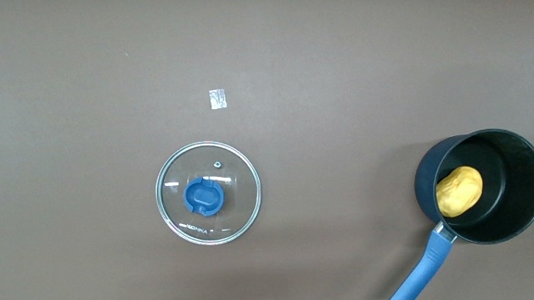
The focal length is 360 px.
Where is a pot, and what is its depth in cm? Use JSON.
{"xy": [518, 175], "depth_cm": 56.7}
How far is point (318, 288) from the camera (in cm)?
61.6
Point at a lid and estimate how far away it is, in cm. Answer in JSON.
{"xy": [209, 193], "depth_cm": 54.2}
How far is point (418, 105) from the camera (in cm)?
58.5
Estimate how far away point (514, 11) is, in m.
0.571
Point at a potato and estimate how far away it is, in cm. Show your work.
Position in the image: (459, 191)
Edge pixels: (438, 209), (480, 174)
Apparent size = sqrt((480 - 438)^2 + (209 - 174)^2) = 55 px
Physical size: about 8.7 cm
Distance = focal length * physical size / apparent size = 360 * 8.7 / 55 = 56.9 cm
